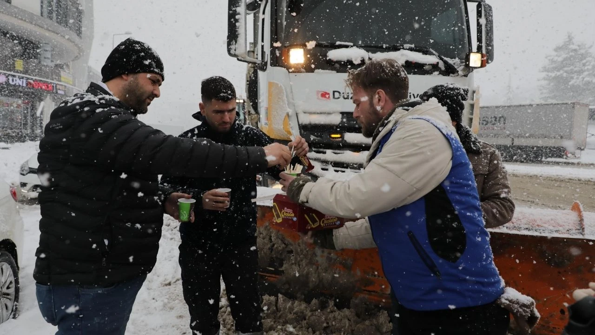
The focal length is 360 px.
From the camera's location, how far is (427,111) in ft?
5.26

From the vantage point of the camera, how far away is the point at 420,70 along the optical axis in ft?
16.6

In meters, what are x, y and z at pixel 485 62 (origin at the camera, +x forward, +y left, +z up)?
(5.21, -2.71, 1.52)

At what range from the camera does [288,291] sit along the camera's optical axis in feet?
11.2

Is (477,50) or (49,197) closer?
(49,197)

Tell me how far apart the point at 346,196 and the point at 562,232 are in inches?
82.2

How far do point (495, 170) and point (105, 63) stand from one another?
8.42 ft

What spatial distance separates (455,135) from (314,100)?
3664 millimetres

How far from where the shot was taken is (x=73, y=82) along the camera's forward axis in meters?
35.8

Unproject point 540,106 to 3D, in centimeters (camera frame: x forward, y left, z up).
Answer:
(2089, -1410, 354)

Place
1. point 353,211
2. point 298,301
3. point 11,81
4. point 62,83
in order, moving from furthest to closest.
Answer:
point 62,83, point 11,81, point 298,301, point 353,211

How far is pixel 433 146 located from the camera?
1.48m

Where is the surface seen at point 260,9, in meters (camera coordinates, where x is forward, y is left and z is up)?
(5.87, 0.61, 2.58)

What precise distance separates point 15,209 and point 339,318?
345 cm

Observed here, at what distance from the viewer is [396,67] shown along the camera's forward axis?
1753 mm

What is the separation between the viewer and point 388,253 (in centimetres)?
163

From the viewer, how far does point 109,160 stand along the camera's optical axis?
1.63m

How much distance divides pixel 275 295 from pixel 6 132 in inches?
1135

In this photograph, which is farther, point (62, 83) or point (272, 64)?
point (62, 83)

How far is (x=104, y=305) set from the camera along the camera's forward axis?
69.7 inches

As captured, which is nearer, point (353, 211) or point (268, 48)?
point (353, 211)

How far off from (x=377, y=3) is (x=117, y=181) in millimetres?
4484

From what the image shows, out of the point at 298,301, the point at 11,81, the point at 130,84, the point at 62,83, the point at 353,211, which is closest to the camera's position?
the point at 353,211
